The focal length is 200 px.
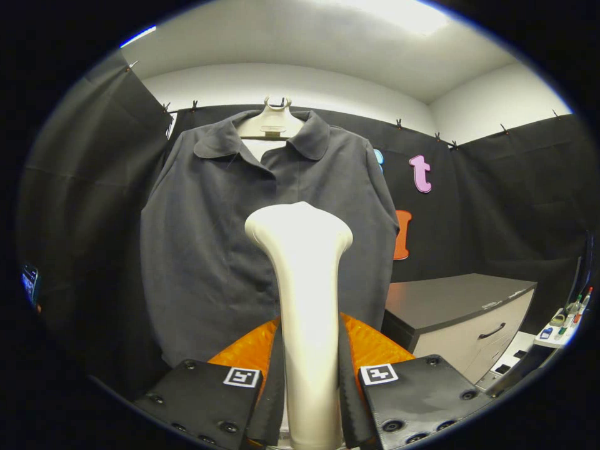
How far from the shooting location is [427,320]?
260mm

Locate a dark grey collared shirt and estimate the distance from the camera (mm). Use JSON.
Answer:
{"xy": [207, 237], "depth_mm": 288}

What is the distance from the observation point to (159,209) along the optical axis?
262mm

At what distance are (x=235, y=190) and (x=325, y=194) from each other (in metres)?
0.150

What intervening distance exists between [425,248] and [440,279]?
0.702 metres

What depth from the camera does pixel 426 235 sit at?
113.9cm

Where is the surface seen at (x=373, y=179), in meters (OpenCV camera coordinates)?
(0.139, -0.100, 0.358)

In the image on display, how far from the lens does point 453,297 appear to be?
345mm

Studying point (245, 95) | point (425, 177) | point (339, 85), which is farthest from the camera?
point (339, 85)

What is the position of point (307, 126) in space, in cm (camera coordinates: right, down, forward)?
(1.2, -21.2, 33.6)

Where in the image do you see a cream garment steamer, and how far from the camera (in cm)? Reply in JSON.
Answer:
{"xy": [306, 299], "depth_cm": 11.2}

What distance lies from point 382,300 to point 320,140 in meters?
0.347

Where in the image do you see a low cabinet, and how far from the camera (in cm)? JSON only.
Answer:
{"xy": [462, 313], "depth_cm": 25.2}

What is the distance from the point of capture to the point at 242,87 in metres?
1.580

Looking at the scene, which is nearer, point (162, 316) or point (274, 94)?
point (162, 316)

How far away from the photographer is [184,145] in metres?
0.307

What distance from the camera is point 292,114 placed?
15.85 inches

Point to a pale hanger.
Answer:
(270,122)

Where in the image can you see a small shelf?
(555, 338)

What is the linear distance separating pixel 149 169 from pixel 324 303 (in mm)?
1095

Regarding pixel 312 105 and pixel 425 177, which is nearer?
pixel 425 177

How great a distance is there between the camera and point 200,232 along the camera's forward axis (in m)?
0.285
